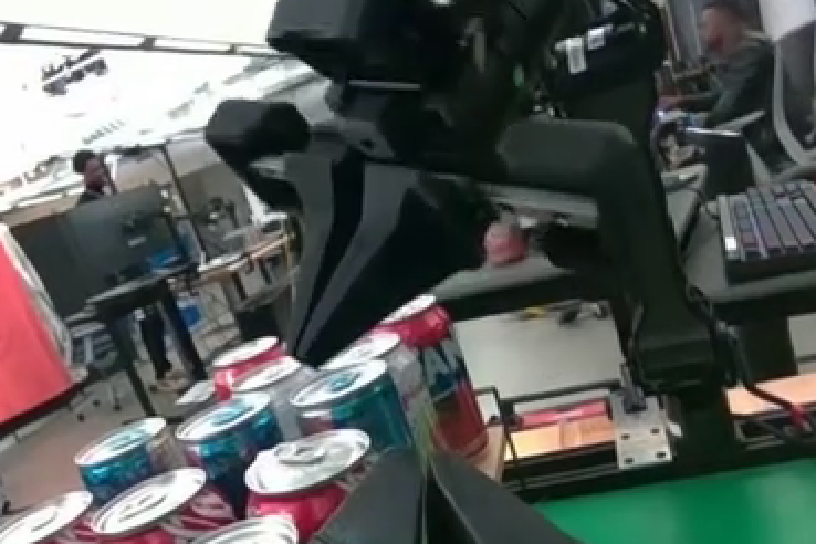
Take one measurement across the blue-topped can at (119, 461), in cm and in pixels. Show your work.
Real size ≈ 5.0 cm
Endpoints: (82, 479), (171, 436)
Size in pixels = √((171 - 82)² + (479 - 436)²) = 99 px
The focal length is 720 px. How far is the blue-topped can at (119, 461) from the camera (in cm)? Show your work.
Depth = focal length · real size / size in pixels = 720 · 5.0 / 99 = 36.4 cm
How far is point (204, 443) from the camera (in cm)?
34.6
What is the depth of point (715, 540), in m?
0.620
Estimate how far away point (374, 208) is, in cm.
25.5
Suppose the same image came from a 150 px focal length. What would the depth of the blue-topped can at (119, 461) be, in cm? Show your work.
Depth = focal length · real size / size in pixels = 150 · 5.0 / 99 = 7.6 cm
